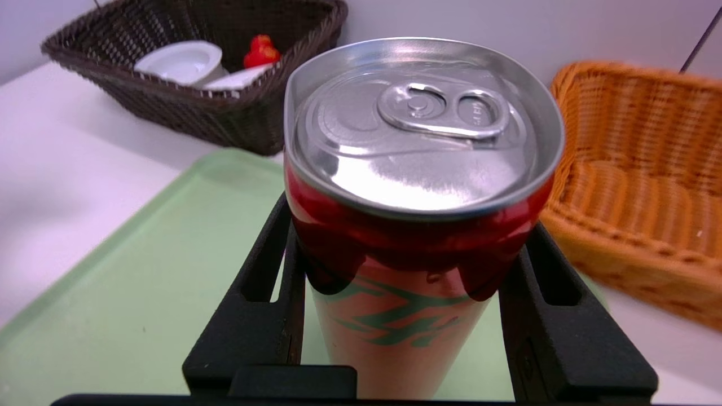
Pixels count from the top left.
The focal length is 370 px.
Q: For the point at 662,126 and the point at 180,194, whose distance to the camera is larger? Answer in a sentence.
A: When the point at 662,126 and the point at 180,194 are compared by camera distance, the farther is the point at 180,194.
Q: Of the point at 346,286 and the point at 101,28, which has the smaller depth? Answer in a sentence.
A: Comparing the point at 346,286 with the point at 101,28, the nearer to the camera is the point at 346,286.
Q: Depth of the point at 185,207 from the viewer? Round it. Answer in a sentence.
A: From where the picture was taken, the point at 185,207 is about 14 inches away.
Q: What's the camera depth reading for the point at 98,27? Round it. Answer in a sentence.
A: The point at 98,27 appears at a camera distance of 17 inches.
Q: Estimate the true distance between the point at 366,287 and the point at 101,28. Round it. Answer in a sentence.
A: Measured in 3D, the distance from the point at 366,287 to the point at 101,28 is 20 inches.
